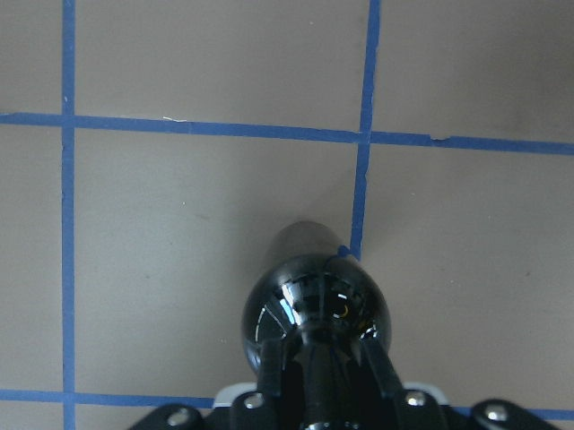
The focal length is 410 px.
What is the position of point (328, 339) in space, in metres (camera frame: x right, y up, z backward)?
(0.015, -0.049, -0.162)

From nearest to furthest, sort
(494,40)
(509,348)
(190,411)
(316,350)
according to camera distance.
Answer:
(190,411) < (316,350) < (494,40) < (509,348)

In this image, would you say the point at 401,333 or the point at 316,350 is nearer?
the point at 316,350

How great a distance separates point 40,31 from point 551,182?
43.4 centimetres

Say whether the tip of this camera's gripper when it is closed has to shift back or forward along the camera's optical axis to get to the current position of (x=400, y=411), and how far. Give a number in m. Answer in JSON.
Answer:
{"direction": "back", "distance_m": 0.051}

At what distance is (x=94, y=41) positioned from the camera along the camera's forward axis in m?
0.329

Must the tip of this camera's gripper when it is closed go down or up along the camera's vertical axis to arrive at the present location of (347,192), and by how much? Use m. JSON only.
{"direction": "up", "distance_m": 0.077}

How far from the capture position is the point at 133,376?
36.3 centimetres

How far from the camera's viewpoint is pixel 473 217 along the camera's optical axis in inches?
13.80

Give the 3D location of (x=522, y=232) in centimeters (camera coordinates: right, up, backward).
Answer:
(19.7, -1.5, -35.3)

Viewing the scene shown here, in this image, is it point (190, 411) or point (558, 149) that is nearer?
point (190, 411)

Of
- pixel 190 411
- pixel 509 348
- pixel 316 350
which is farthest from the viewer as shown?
pixel 509 348

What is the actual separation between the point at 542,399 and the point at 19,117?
0.511 m

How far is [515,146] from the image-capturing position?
0.344m

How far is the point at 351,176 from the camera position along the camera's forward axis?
0.345 meters

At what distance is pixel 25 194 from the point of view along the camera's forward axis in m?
0.343

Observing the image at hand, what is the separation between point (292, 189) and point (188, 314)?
0.461 ft

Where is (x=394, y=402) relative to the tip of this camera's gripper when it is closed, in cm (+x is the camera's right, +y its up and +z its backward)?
(1.6, 0.7, 4.6)

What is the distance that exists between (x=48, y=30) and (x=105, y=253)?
18.3cm

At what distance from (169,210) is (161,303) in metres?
0.080

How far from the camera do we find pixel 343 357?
0.152m

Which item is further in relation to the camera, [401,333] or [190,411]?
[401,333]

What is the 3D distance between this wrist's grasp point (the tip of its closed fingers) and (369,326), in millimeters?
37

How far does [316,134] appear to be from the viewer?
34.0cm

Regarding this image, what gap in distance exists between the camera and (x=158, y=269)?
35.2cm

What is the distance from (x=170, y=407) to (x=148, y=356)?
0.280 metres

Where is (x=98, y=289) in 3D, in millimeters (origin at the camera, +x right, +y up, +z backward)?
(-165, -64, -354)
